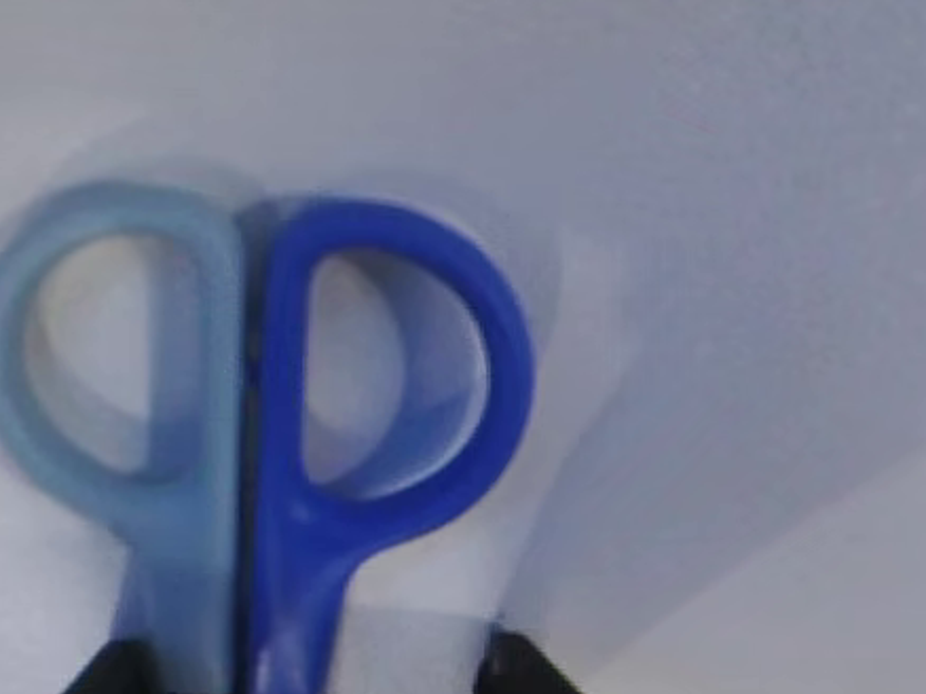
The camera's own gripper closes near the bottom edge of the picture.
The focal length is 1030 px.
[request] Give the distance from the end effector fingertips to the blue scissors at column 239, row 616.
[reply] About 15 millimetres from the blue scissors at column 239, row 616.
